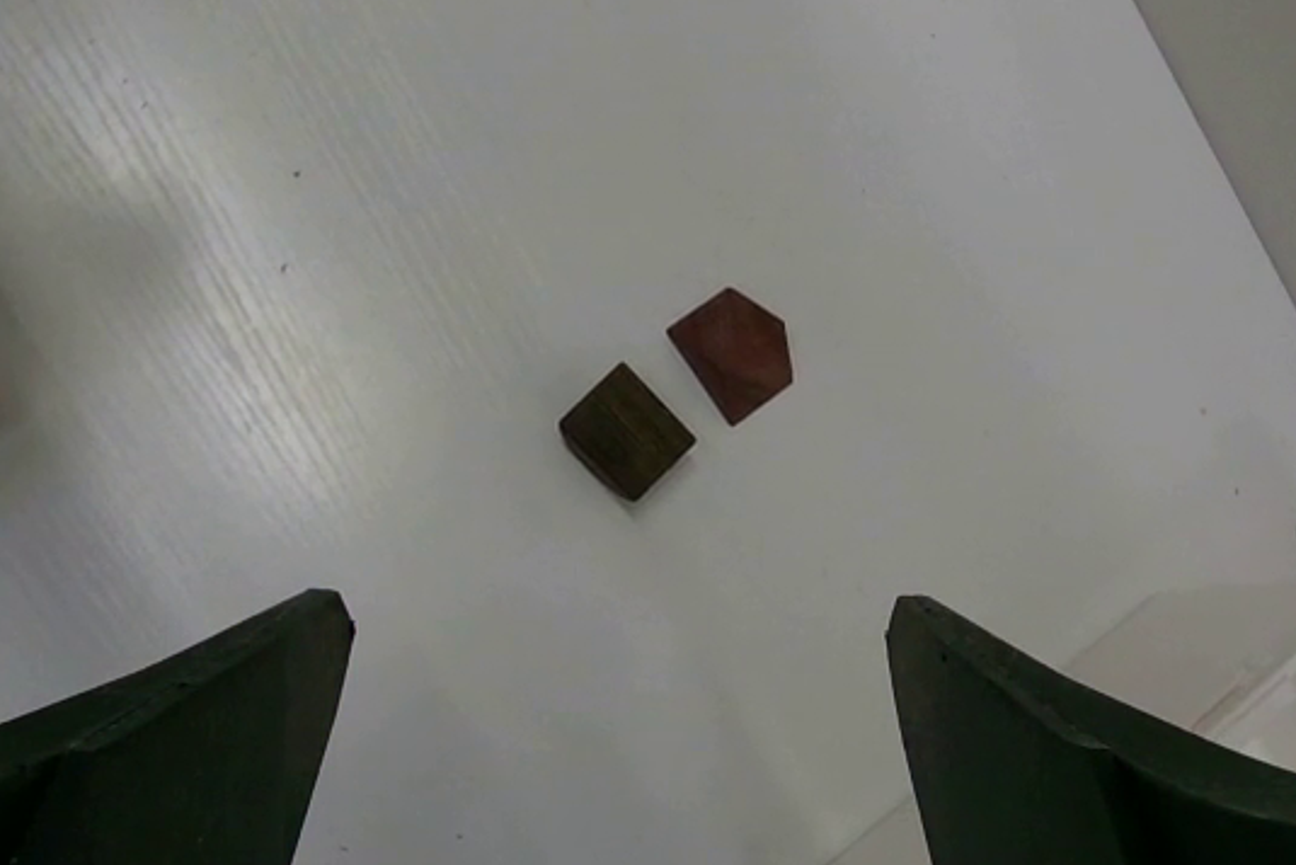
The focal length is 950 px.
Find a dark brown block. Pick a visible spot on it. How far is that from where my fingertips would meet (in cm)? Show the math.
Where the fingertips would meet: at (613, 614), depth ≈ 14.9 cm
Dark brown block: at (621, 432), depth ≈ 30.3 cm
Ahead = object depth − fingertip depth = 30.3 − 14.9 = 15.4 cm
Right of the fingertips ≈ -0.4 cm
Down from the fingertips ≈ -3.8 cm
Distance = √(ahead² + right² + down²) = √(15.4² + (-0.4)² + (-3.8)²) = 15.9 cm
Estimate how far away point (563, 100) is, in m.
0.32
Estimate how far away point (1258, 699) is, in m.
0.27
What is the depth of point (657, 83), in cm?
33.2
